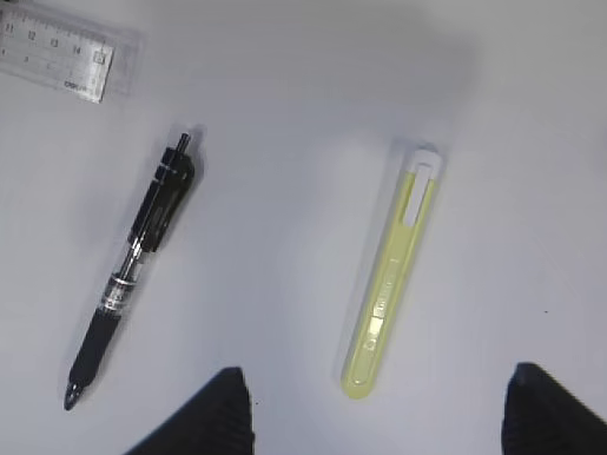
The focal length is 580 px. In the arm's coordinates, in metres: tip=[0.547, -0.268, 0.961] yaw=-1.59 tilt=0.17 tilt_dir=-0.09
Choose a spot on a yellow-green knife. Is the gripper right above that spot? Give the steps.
Yellow-green knife: pixel (391, 271)
Where the gripper would land: (362, 226)
Offset right in the image ≈ 0.013 m
Offset up in the image ≈ -0.021 m
Image right, in the arm's axes = (cos(yaw), sin(yaw)) = (cos(-1.59), sin(-1.59)) = (-0.019, -1.000)
Image up, in the arm's axes = (-sin(yaw), cos(yaw)) = (1.000, -0.019)
Move = offset right · image right + offset up · image up = 0.013 · (-0.019, -1.000) + (-0.021) · (1.000, -0.019) = (-0.021, -0.013) m
Goal = tip + move = (0.547, -0.268) + (-0.021, -0.013) = (0.526, -0.281) m
Length of the move = √((-0.021)² + (-0.013)²) = 0.025 m
Lined up (within 0.02 m)? 0.025 ≥ 0.02, so no
